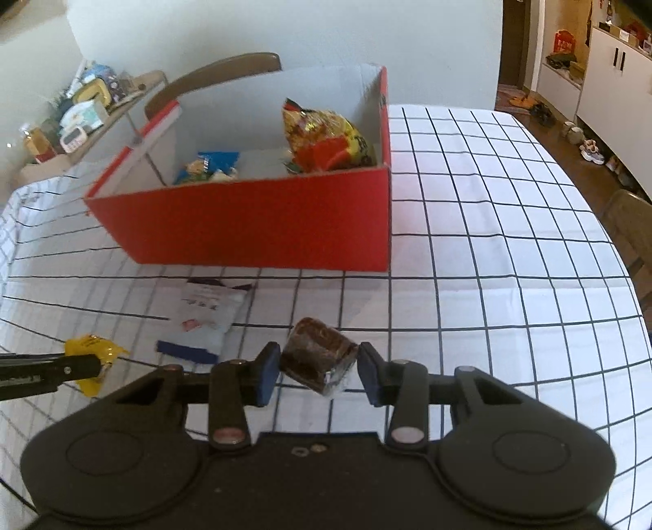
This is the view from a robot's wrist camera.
Q: At the same distance, could all of the box at (275, 217) be captured in a frame sized to just contain the brown snack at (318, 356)?
A: no
Q: Centered and lined up on top of the brown snack, would the box at (275, 217) extend past both ends of it?
A: yes
